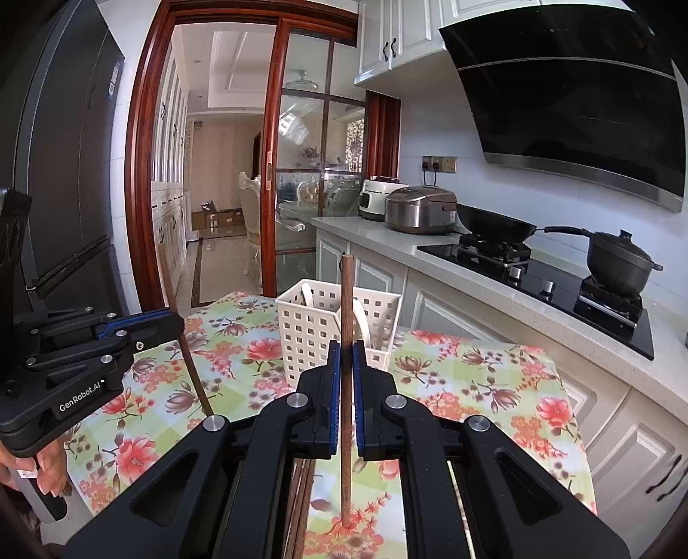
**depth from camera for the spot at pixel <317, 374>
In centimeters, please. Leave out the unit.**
9.8

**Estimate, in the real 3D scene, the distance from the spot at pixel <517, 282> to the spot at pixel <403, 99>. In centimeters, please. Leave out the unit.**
147.3

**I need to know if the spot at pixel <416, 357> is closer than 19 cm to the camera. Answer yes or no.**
no

